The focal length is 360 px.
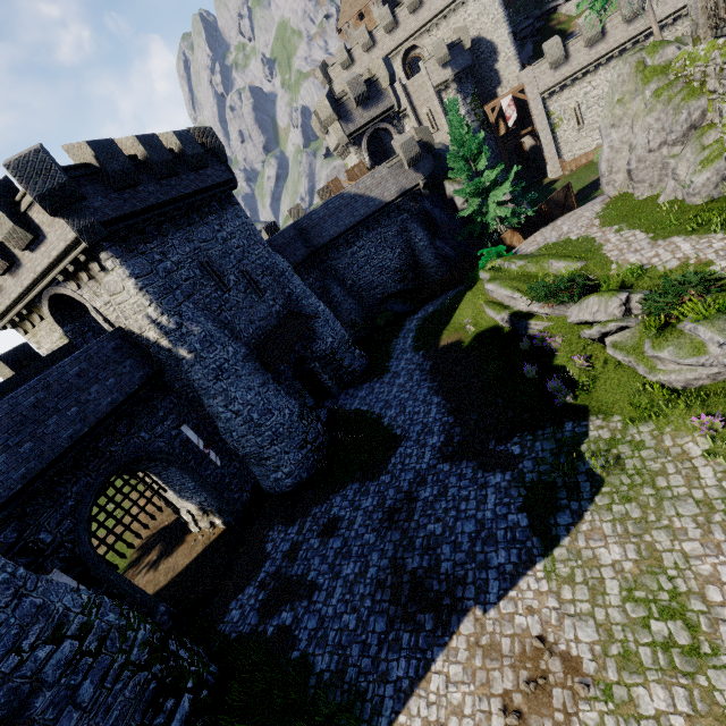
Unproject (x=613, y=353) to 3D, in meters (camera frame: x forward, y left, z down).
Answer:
(12.75, -8.79, -0.34)

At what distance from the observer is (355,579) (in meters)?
12.6

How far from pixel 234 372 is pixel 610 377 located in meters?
15.6

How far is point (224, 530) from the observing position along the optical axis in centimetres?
1981

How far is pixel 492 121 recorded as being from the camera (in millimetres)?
39219

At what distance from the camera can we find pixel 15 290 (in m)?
16.5

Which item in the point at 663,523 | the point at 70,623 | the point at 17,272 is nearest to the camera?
the point at 663,523

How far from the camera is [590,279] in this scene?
16.0 meters

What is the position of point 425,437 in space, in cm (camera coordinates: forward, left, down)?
(1652, -286, 338)

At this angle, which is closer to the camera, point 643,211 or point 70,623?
point 70,623

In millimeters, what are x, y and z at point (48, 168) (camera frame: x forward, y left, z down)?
(12625, 10948, -6766)

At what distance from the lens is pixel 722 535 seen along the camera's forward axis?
26.8 feet

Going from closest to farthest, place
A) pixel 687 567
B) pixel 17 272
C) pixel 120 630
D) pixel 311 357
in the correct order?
pixel 687 567, pixel 120 630, pixel 17 272, pixel 311 357

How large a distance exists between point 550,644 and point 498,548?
2540 millimetres

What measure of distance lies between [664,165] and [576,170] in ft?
81.9

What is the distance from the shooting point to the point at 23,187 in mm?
12461

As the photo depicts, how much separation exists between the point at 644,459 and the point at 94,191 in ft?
69.3

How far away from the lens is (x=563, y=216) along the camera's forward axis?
26062 millimetres

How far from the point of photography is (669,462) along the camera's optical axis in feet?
32.6

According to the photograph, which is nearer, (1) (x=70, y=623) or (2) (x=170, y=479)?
(1) (x=70, y=623)

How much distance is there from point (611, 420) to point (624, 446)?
44.6 inches

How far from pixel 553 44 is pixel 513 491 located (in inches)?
1656
